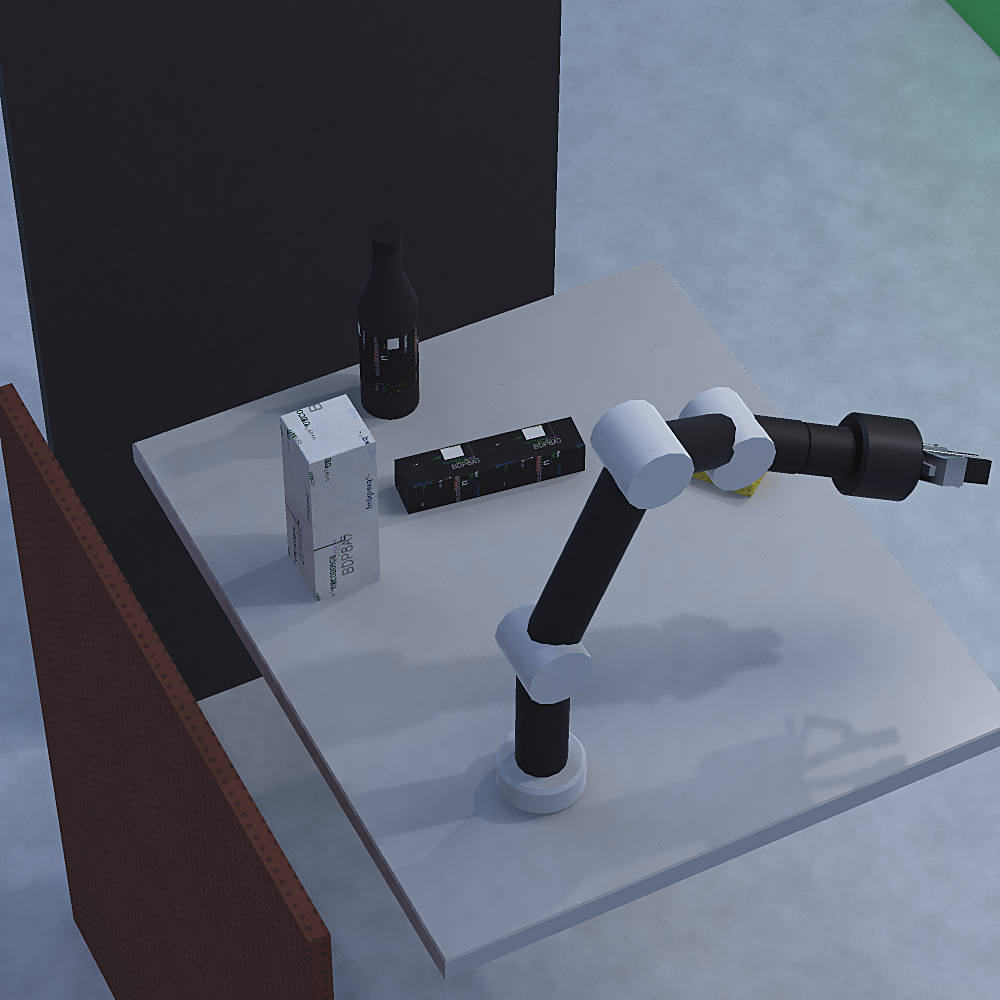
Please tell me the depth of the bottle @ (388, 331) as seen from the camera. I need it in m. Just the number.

3.25

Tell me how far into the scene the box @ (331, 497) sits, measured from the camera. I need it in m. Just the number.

3.08

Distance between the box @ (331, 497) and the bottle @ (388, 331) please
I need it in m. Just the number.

0.24

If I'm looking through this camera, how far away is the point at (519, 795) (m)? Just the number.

2.99

